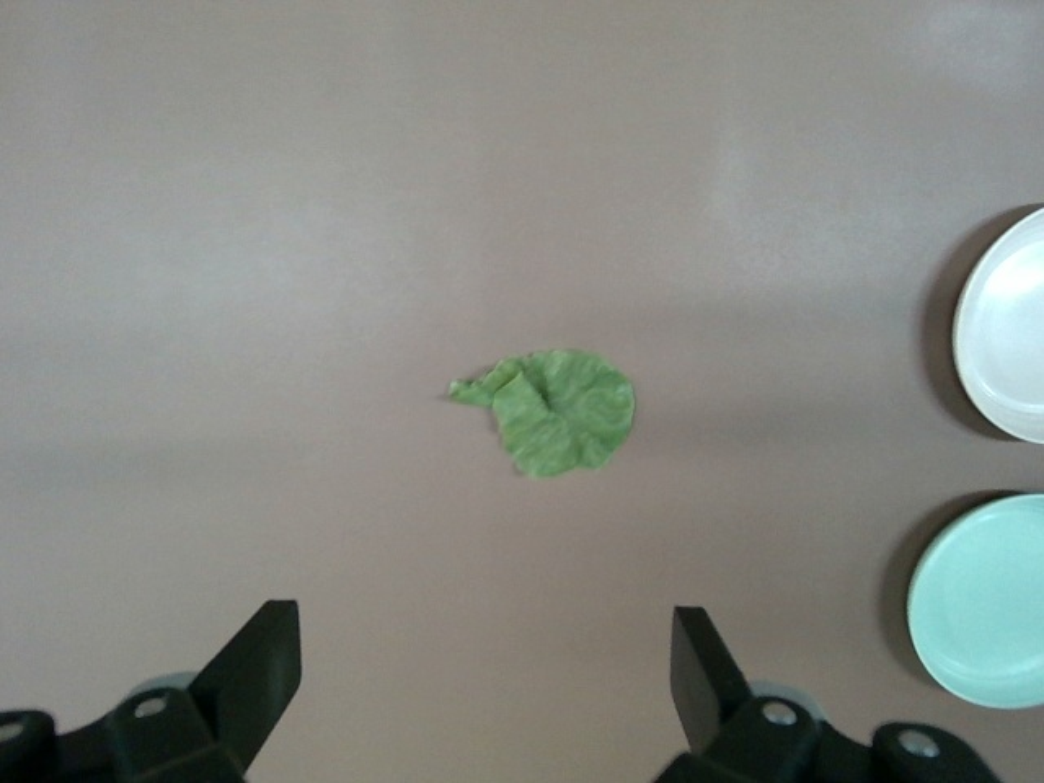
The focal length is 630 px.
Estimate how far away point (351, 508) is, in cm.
53.4
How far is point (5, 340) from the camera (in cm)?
50.0
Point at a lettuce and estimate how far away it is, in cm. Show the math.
Location: (555, 413)
Edges: (532, 354), (557, 474)
Span in pixels = √((557 − 532)² + (474 − 354)²) = 123 px
Real span ≈ 10.2 cm
Depth = focal length × real span / span in pixels = 630 × 10.2 / 123 = 52.2 cm
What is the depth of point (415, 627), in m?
0.554
